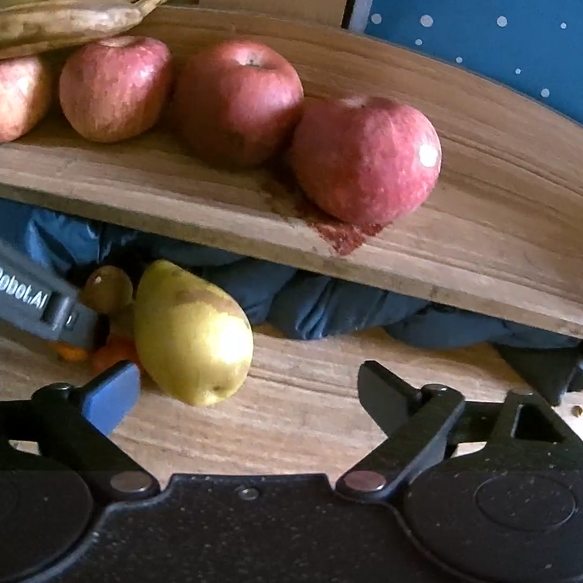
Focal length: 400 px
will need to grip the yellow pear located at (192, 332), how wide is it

59 millimeters.

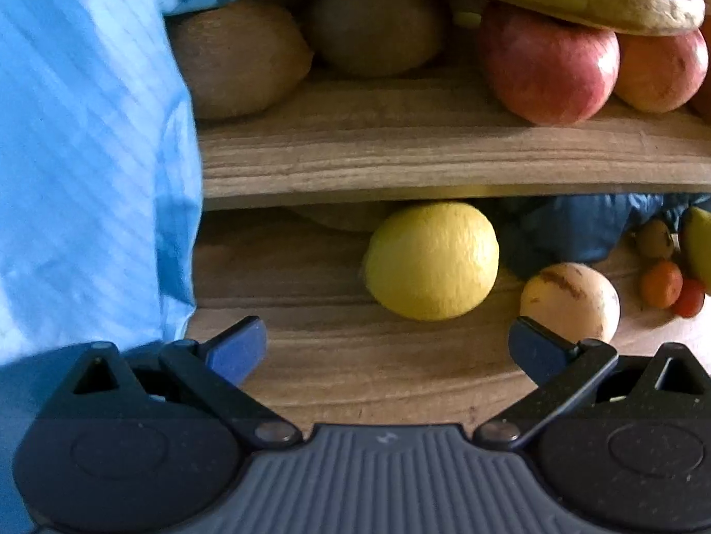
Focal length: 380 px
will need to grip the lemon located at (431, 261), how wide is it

60 millimeters.

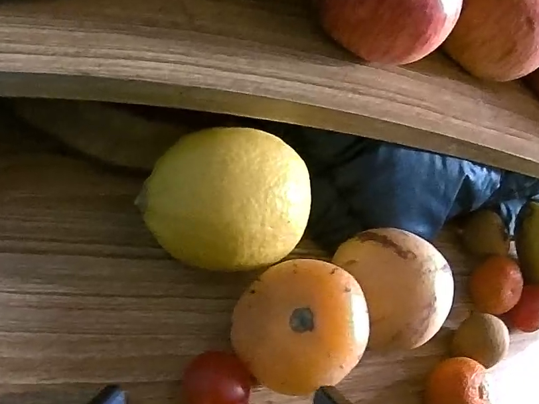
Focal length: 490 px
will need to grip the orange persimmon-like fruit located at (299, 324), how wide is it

48 millimeters.

